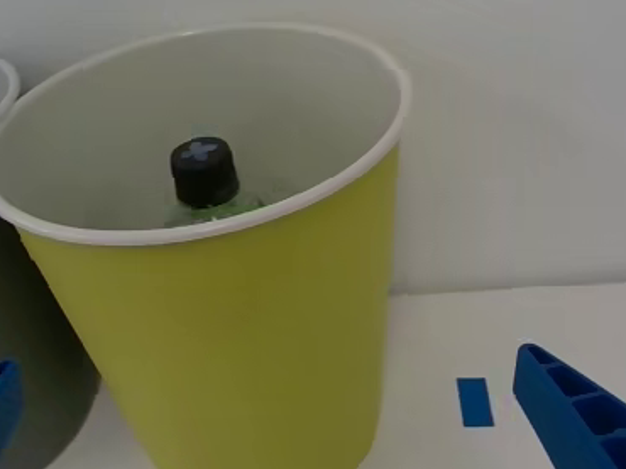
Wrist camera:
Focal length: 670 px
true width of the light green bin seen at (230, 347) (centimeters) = 17.5
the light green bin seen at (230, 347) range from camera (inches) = 11.2
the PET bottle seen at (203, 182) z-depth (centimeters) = 30.1
